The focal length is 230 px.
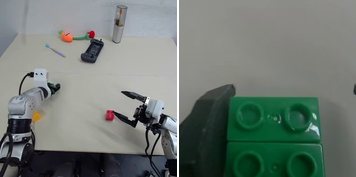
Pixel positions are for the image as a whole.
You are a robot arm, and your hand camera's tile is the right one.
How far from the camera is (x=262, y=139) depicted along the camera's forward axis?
0.086m

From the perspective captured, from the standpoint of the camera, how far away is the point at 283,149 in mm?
84

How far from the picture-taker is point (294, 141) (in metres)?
0.086

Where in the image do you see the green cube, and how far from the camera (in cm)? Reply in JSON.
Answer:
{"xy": [274, 145], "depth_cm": 8.5}

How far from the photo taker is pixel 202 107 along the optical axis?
3.03 inches

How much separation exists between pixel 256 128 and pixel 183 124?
0.027 metres

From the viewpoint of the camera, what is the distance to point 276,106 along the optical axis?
0.090 meters

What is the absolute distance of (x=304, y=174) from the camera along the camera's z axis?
0.270 feet

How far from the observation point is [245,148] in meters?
0.083

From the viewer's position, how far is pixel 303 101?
0.296ft

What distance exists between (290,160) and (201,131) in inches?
1.30

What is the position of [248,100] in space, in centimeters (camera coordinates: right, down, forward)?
(-0.7, 0.4, 9.0)

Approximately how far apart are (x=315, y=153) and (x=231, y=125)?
32 mm

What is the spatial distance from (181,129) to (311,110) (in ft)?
0.155

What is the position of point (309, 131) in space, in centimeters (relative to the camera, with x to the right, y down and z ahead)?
(1.6, 1.6, 8.7)
